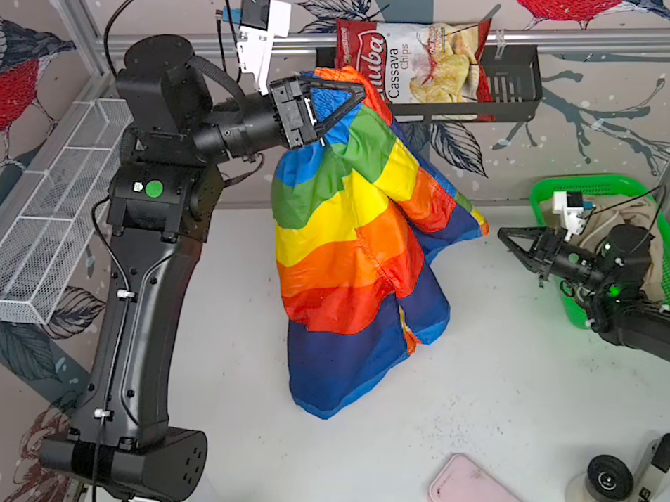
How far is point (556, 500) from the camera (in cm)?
81.1
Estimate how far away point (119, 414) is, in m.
0.415
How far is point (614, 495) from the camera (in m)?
0.712
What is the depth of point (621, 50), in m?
1.010
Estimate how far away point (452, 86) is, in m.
0.908
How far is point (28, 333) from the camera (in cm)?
79.8
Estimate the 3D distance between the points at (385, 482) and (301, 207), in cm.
47.2
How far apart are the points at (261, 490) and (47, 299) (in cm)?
43.5
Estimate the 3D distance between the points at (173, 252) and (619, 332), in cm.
58.1
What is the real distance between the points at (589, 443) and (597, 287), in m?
0.301
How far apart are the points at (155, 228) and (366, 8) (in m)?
0.691
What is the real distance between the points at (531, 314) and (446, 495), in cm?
40.8
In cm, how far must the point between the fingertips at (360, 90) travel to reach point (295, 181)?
14.6
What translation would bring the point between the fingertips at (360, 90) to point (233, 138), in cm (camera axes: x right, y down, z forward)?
-12.0, 6.4, -5.6
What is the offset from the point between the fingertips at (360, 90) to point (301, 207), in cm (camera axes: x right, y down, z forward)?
-8.2, 12.0, 10.1
